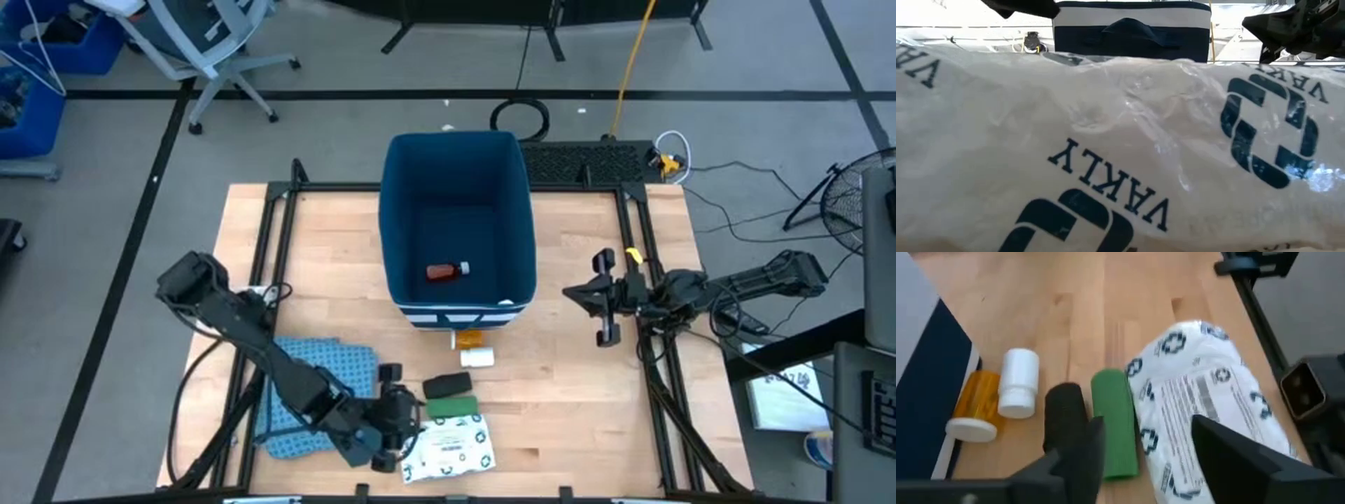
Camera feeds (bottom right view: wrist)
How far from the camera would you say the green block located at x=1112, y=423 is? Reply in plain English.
The distance between the lens and the green block located at x=1112, y=423 is 22.2cm.
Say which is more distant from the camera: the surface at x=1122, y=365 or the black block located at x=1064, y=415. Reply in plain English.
Looking at the surface at x=1122, y=365 and the black block located at x=1064, y=415, the one further back is the surface at x=1122, y=365.
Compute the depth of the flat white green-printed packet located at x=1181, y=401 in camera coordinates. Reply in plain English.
The flat white green-printed packet located at x=1181, y=401 sits 21.0cm from the camera.
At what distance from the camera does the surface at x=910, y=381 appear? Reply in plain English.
The distance from the camera to the surface at x=910, y=381 is 20.5cm.
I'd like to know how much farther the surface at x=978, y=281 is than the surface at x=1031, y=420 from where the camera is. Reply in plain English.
Behind the surface at x=1031, y=420, at a greater camera distance, sits the surface at x=978, y=281, by 15.7cm.
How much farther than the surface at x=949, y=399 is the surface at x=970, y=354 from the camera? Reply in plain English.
The additional distance from the camera to the surface at x=970, y=354, beyond the surface at x=949, y=399, is 4.2cm.
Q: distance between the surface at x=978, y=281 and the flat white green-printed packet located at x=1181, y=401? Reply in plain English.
The vector from the surface at x=978, y=281 to the flat white green-printed packet located at x=1181, y=401 has a length of 42.0cm.
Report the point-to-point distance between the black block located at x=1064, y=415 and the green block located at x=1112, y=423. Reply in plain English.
The black block located at x=1064, y=415 and the green block located at x=1112, y=423 sit about 4.8cm from each other.
